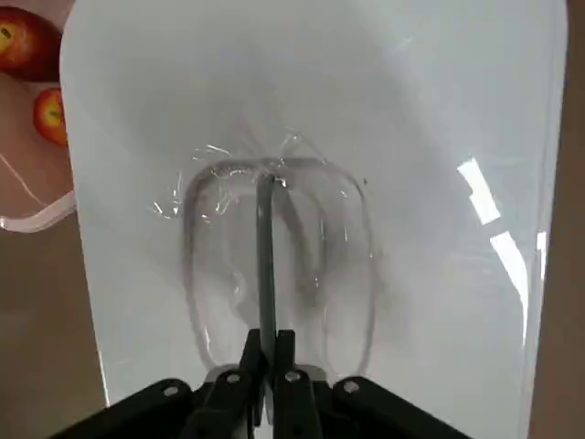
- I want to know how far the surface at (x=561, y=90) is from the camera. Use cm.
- Estimated at 16.1 cm.
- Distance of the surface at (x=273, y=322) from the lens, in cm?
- Depth: 16.4 cm.
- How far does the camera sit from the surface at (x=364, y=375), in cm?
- Its depth is about 18.0 cm.
